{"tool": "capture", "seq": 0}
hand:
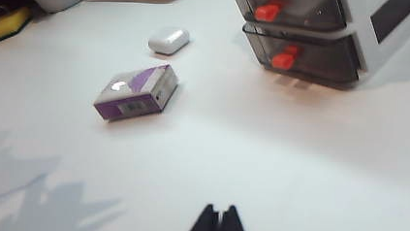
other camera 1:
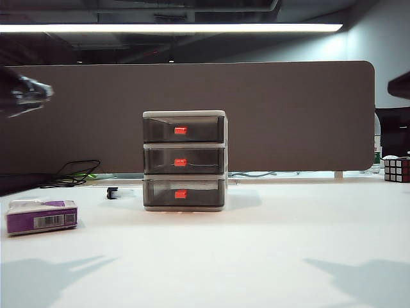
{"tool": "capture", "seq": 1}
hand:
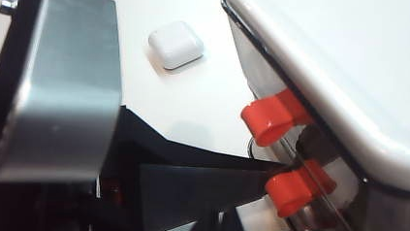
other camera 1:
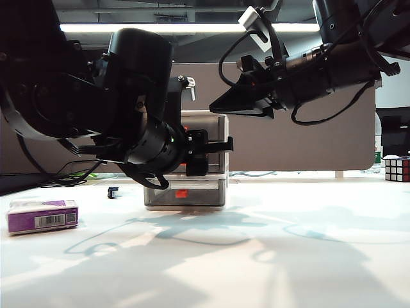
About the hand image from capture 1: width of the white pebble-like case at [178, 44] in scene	0.042m
